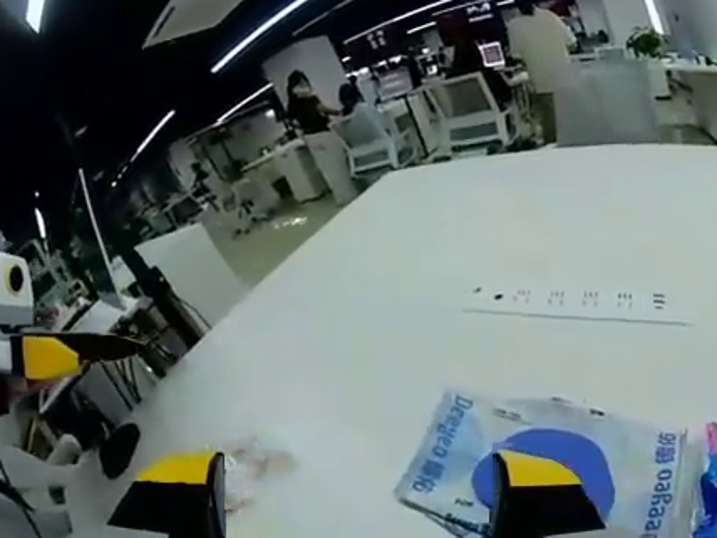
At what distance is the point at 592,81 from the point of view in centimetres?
104.1

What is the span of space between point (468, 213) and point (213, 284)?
1.761 metres

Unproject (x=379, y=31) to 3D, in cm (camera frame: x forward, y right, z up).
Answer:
(286.7, 21.5, 231.7)

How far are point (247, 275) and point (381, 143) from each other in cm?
166.2

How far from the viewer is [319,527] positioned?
9.43 inches

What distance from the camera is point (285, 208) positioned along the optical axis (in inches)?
185.12

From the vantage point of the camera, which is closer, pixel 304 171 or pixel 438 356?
pixel 438 356

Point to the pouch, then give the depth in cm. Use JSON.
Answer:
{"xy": [592, 468], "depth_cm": 18.0}

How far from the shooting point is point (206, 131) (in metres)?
5.016

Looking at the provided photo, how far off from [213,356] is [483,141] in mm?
2350

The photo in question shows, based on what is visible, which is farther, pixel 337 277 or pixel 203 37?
pixel 203 37

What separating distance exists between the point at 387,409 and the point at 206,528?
11.51 inches

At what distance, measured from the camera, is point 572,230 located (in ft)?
1.493

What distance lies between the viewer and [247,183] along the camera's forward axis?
4.895 m

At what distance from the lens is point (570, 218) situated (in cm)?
48.1

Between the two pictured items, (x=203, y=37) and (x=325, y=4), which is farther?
(x=325, y=4)

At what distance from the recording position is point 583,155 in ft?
2.202

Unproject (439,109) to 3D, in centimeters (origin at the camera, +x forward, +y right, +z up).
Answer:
(241.8, 60.7, 119.9)
